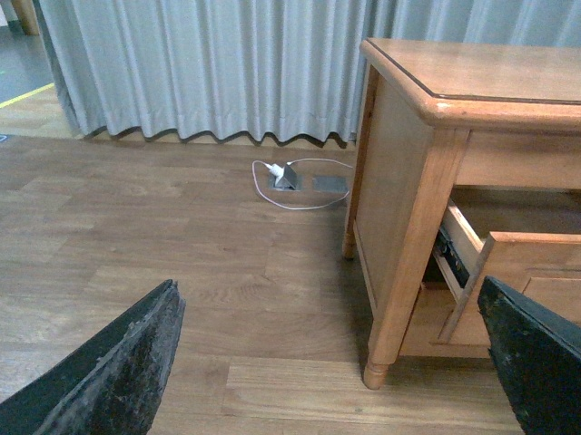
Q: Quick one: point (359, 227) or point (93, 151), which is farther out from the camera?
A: Point (93, 151)
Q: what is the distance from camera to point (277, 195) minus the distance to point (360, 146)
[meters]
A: 0.51 m
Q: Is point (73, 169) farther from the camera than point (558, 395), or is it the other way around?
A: Point (73, 169)
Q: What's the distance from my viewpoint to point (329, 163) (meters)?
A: 1.47 m
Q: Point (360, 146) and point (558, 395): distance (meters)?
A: 0.70 m
